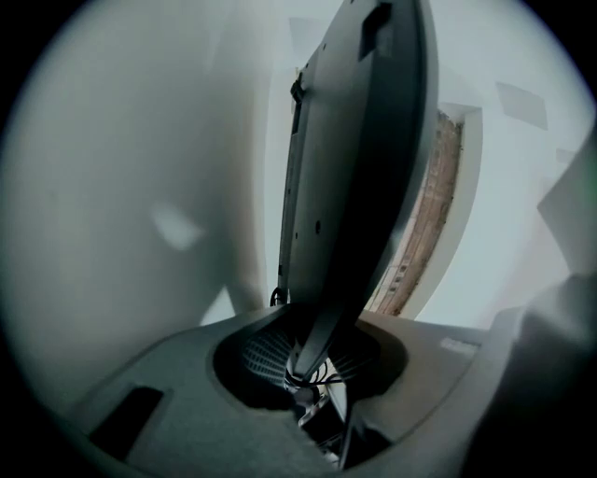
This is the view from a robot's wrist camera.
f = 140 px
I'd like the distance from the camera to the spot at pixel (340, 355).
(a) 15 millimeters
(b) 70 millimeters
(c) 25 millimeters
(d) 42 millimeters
b
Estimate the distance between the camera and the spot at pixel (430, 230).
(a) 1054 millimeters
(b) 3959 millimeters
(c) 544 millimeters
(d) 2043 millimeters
c
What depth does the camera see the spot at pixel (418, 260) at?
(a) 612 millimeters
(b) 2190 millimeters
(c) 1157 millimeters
a
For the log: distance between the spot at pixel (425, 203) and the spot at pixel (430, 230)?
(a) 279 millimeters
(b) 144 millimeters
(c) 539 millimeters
b
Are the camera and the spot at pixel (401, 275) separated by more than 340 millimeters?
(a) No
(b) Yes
b
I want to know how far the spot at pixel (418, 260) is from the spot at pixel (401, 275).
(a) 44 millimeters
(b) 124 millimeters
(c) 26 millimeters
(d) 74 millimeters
b
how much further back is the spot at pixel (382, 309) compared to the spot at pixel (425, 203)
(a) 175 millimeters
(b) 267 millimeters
b
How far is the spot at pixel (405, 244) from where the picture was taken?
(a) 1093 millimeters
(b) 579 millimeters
b
